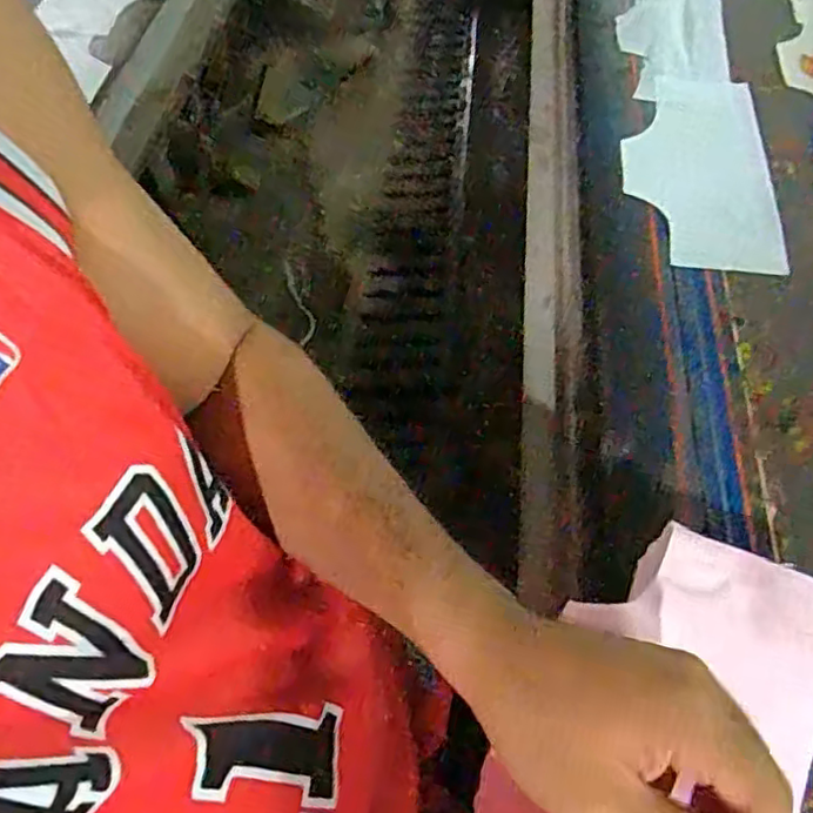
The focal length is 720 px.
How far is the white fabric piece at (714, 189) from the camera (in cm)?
78.7
